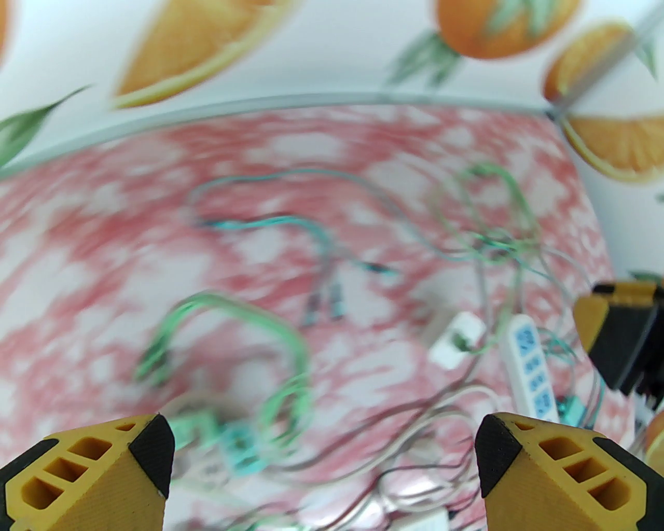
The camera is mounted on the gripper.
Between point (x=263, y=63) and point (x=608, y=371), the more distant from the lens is point (x=263, y=63).
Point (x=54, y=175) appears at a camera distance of 32 cm.
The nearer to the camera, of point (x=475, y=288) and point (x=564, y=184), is point (x=475, y=288).
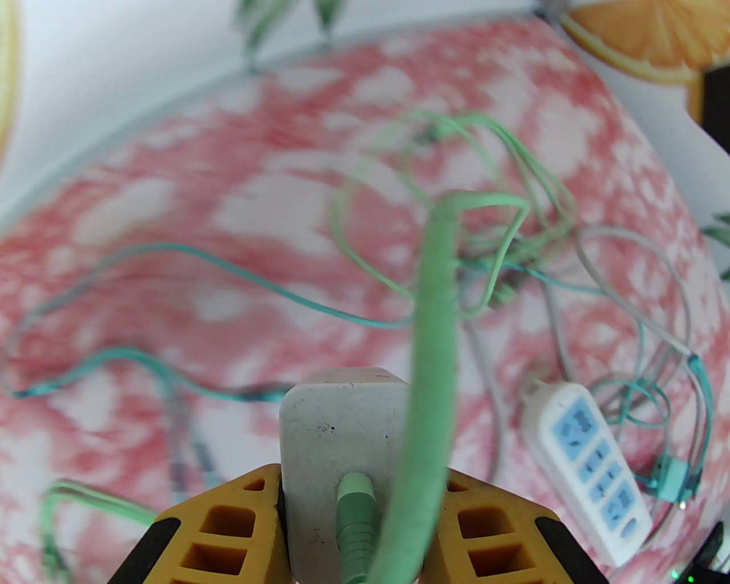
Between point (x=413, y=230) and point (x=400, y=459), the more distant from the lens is point (x=413, y=230).
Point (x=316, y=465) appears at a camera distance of 7 cm.
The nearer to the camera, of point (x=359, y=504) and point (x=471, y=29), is point (x=359, y=504).
